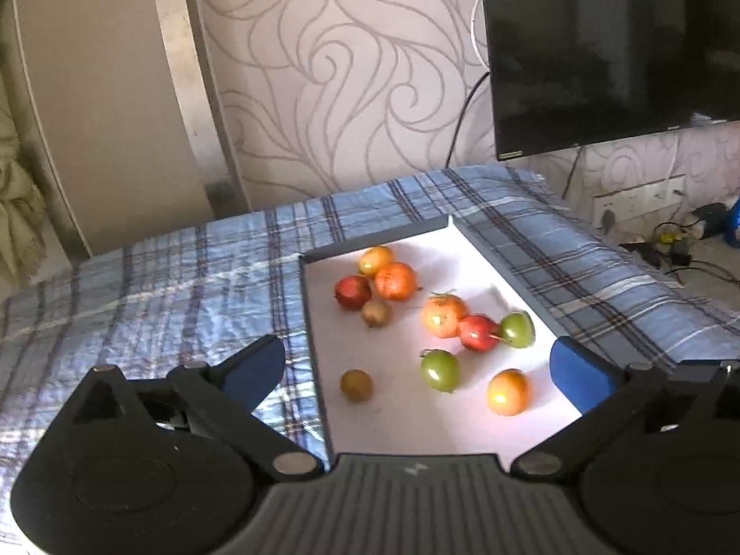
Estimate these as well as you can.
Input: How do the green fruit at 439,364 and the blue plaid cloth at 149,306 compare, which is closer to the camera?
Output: The green fruit
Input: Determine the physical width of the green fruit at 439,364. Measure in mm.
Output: 27 millimeters
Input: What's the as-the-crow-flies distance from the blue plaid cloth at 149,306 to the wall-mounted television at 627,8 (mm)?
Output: 926 millimeters
